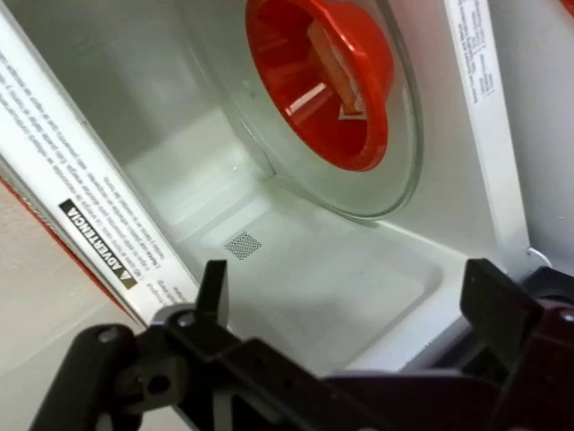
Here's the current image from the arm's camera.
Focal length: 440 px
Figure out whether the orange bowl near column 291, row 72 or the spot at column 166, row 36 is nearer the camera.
Should be the orange bowl near column 291, row 72.
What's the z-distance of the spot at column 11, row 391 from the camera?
66.7 centimeters or so.
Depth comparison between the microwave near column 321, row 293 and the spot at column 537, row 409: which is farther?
It would be the microwave near column 321, row 293.
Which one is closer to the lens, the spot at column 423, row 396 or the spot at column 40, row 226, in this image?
Going with the spot at column 423, row 396.
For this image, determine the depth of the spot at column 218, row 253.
That's 64.4 centimeters.
